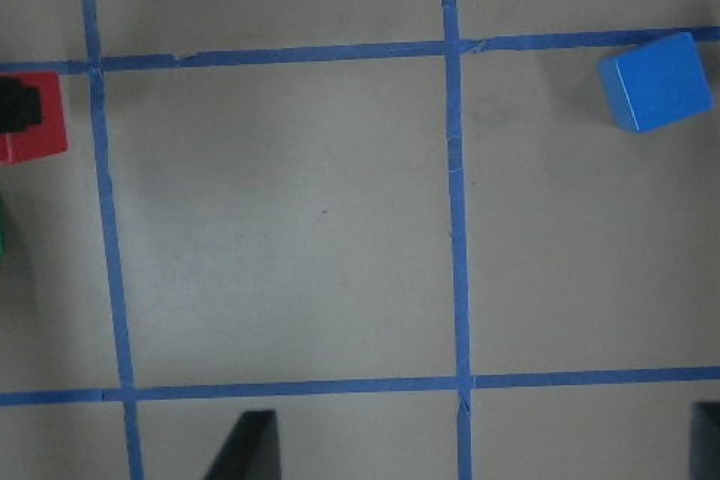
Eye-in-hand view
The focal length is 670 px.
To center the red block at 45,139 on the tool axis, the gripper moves 9.5 inches to the left and 2.3 inches up.
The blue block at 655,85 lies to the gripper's right.
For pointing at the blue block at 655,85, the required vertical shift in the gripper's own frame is up.
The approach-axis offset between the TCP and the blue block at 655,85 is 10.2 inches.
